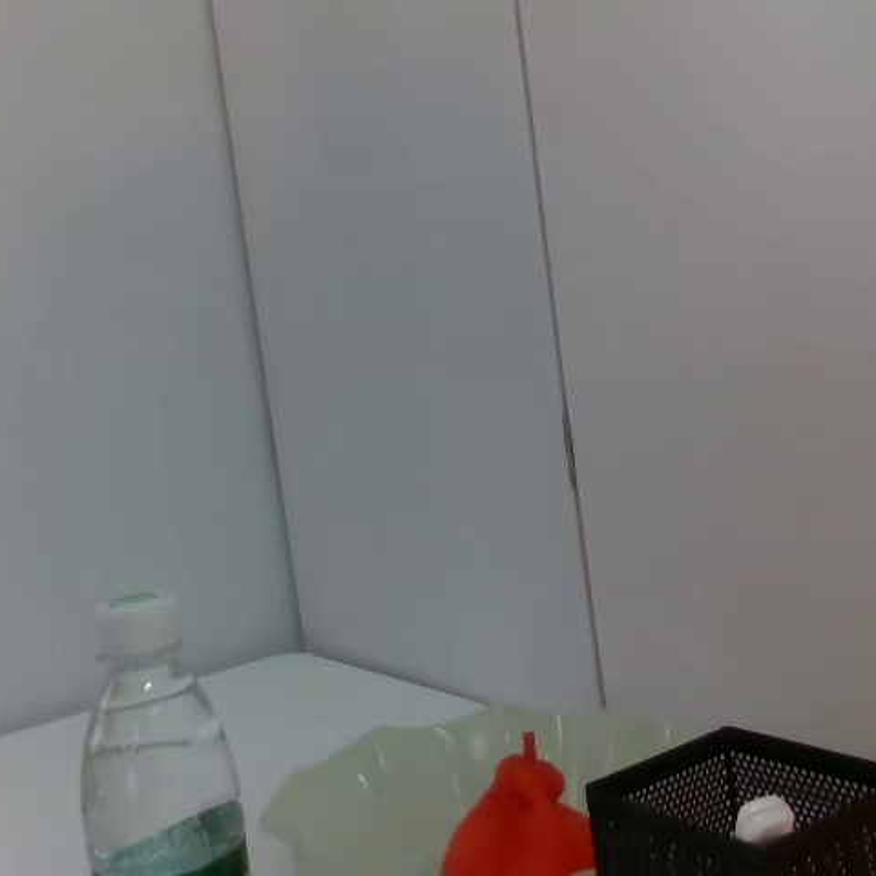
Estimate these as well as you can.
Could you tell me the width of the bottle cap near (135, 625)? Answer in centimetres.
2.9
